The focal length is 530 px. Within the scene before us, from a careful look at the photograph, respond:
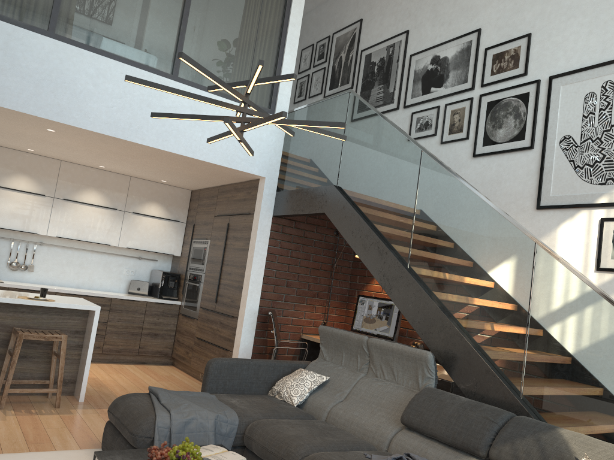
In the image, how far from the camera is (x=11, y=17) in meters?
4.47

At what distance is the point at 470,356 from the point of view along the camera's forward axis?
3.43 m

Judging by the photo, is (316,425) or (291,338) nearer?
(316,425)

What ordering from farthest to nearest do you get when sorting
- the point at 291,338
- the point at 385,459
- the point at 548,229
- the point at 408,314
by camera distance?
the point at 291,338 → the point at 548,229 → the point at 408,314 → the point at 385,459

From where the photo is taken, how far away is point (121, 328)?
6691mm

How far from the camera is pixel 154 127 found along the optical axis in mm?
5106

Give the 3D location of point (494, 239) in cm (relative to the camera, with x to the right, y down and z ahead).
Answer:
(123, 6, 349)

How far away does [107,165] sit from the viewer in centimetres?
648

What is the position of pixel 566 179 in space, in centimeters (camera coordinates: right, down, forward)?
(213, -42, 437)

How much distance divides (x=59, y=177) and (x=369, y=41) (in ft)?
14.1

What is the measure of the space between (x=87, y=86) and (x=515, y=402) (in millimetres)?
4264

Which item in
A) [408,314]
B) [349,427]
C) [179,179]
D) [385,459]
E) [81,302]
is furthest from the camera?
[179,179]

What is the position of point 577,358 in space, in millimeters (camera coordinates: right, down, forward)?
(1481, 705, 2916)

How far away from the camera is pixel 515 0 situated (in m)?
5.14

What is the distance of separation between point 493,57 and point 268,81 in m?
3.39

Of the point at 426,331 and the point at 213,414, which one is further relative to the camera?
the point at 426,331

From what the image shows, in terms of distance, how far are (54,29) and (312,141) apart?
2.56 m

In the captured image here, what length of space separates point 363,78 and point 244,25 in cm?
186

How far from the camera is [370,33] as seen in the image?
6980mm

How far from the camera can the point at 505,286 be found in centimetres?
336

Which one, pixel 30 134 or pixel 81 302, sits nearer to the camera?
pixel 81 302

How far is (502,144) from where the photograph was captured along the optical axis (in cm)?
495

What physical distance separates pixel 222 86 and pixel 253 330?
11.9 feet
